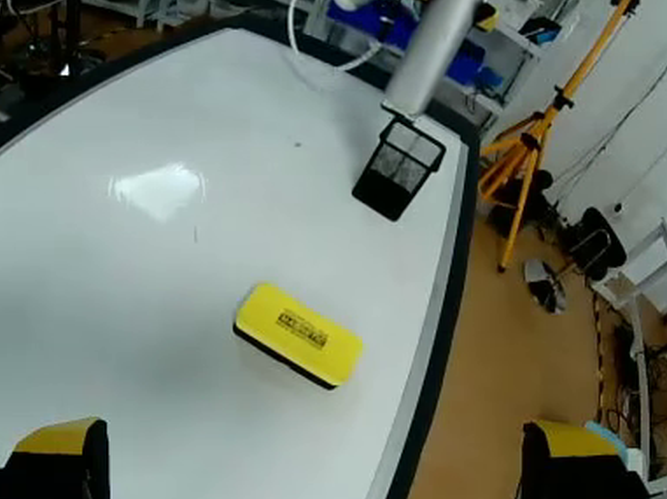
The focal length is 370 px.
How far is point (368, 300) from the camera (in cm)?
38.8
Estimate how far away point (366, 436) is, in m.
0.30
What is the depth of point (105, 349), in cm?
27.2
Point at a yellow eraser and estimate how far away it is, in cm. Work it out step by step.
Pixel: (273, 321)
Endpoints: (244, 304), (352, 368)
Size in the image = sqrt((352 - 244)^2 + (368 - 304)^2) = 126 px
True size: about 10.8 cm
Depth = focal length * true size / size in the image = 370 * 10.8 / 126 = 31.7 cm
